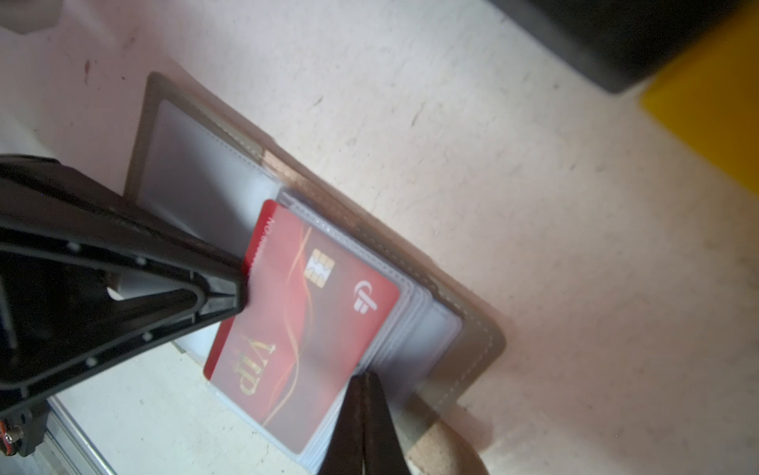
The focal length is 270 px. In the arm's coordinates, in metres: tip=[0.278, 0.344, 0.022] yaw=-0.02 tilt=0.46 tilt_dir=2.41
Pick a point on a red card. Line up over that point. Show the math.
Red card: pixel (303, 313)
Going straight down, the gripper lands at: (370, 372)
Gap right in the image ≈ -0.021 m
Gap up in the image ≈ 0.025 m
Image right, in the arm's axes = (cos(yaw), sin(yaw)) = (cos(-0.02), sin(-0.02)) = (1.000, -0.020)
Image up, in the arm's axes = (-sin(yaw), cos(yaw)) = (0.020, 1.000)
Move = gap right × image right + gap up × image up = -0.021 × (1.000, -0.020) + 0.025 × (0.020, 1.000) = (-0.021, 0.025) m
Target = tip + move = (0.278, 0.344) + (-0.021, 0.025) = (0.257, 0.369) m
Distance to move = √((-0.021)² + 0.025²) = 0.033 m
Lined up already (within 0.02 m)? 0.033 ≥ 0.02, so no
